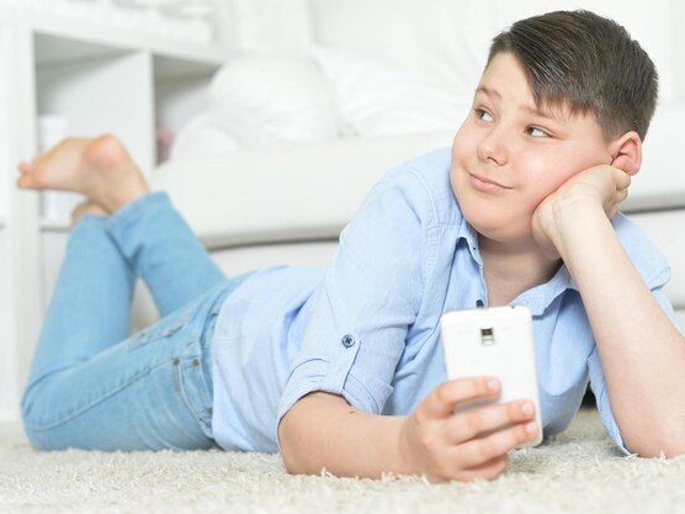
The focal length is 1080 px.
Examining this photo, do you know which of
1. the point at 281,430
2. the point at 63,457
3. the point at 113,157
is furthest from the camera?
the point at 113,157

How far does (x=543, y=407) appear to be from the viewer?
1.00 m

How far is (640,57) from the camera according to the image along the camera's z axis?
3.16 feet

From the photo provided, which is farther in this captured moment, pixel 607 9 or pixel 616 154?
pixel 607 9

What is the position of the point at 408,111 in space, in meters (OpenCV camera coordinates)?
(0.12, -0.25, 1.90)

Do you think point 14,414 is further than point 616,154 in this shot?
Yes

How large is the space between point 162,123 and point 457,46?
2.42 feet

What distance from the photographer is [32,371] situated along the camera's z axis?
4.47 ft

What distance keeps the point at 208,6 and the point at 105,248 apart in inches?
41.9

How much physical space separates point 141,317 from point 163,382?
54 centimetres

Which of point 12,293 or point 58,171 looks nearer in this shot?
point 58,171

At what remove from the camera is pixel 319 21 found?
2.40 metres

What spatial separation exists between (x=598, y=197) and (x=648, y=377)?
15 cm

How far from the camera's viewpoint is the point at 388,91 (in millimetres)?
1957

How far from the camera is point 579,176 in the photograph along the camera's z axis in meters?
0.92

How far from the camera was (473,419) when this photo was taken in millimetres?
709

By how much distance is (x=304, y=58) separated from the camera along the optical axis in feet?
7.28

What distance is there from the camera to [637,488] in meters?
0.73

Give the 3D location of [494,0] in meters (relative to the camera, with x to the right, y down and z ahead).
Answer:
(0.30, -0.51, 2.13)

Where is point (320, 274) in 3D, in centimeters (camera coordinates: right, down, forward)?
(-2, 2, 121)

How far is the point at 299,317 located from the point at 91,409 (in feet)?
1.02

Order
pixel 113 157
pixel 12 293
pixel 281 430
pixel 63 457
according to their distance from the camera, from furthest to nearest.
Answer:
pixel 12 293 → pixel 113 157 → pixel 63 457 → pixel 281 430

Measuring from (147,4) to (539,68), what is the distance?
149 cm
